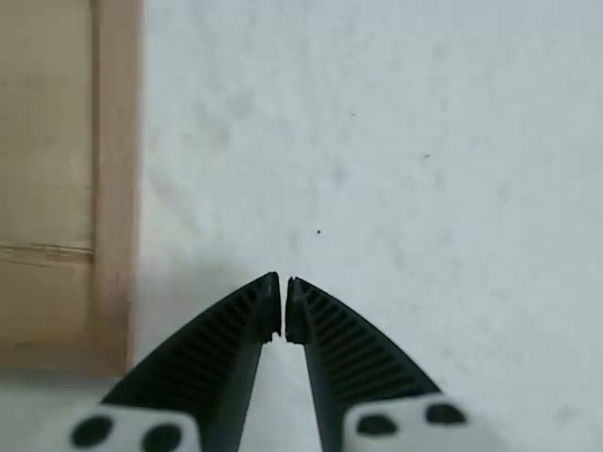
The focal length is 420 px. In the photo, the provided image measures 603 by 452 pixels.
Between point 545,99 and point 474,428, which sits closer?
point 474,428

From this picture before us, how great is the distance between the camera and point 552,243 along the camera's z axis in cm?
16.8

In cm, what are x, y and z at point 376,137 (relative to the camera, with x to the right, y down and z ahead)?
(2.6, -3.4, 16.1)

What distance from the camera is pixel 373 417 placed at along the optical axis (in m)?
0.077

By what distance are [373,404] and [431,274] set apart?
8.6cm

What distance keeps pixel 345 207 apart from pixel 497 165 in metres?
0.064

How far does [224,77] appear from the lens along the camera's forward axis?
0.512 feet

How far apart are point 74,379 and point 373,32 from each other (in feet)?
0.536

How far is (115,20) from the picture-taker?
15.2 centimetres

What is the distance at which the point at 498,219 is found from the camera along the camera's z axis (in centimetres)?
16.5

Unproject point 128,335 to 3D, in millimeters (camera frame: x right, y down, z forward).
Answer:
(-60, 36, 141)

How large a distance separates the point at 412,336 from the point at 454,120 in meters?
0.085

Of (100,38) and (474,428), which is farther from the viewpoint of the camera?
(100,38)

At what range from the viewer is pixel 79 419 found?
0.075m

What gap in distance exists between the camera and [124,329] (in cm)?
14.2

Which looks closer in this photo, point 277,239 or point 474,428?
point 474,428

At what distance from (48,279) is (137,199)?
0.038 meters

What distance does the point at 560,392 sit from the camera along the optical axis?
159 millimetres

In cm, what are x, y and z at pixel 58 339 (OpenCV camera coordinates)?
(-8.1, 3.7, 13.9)

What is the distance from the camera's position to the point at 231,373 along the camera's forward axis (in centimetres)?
9.1

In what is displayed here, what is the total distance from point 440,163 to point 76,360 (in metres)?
0.145
